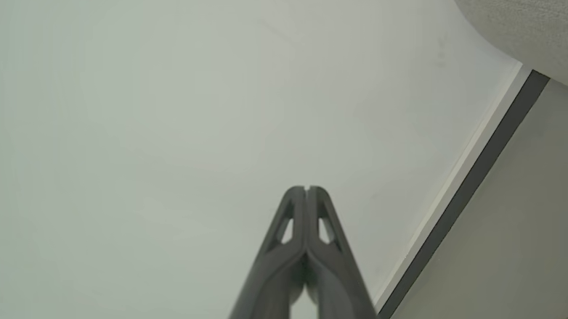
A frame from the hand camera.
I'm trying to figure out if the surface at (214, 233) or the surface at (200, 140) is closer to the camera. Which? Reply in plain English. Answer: That's the surface at (200, 140).
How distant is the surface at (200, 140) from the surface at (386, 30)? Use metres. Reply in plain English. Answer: About 0.342 meters, straight-line.
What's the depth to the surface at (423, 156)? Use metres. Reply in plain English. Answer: I'd say 0.642 meters.
